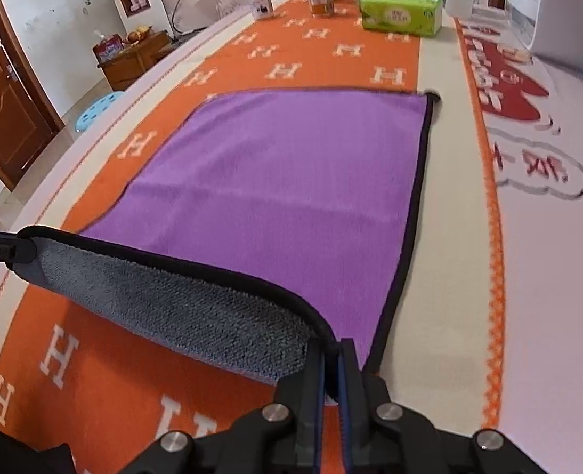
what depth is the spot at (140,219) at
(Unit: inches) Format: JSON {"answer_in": 11.2}
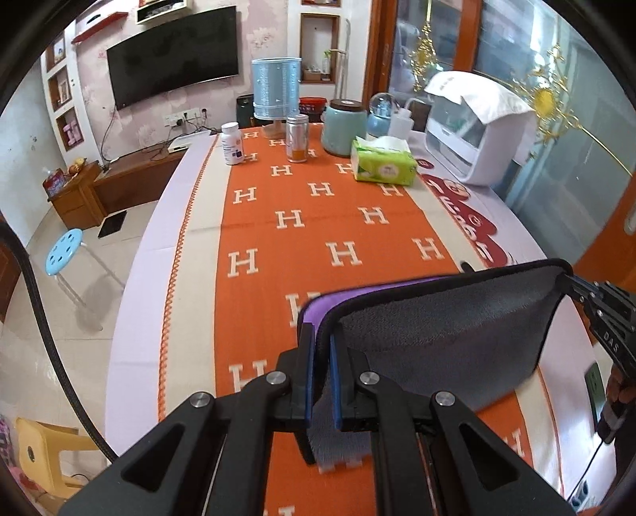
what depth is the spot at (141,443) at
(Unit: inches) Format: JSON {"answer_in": 1.6}
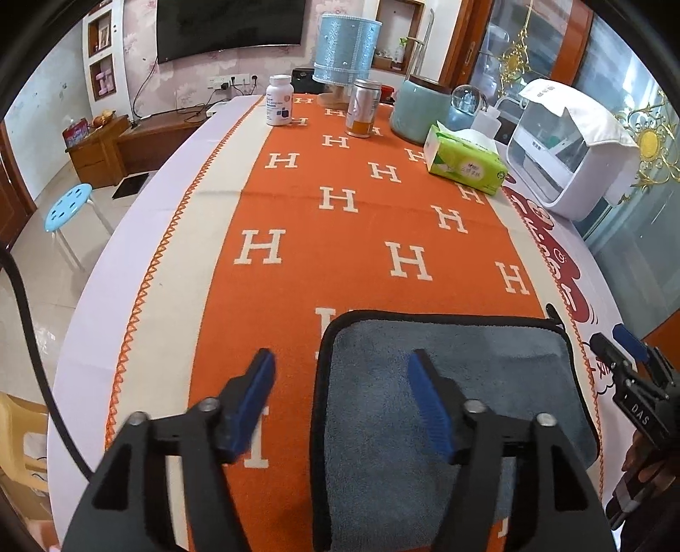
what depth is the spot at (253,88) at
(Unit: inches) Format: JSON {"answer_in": 56.1}
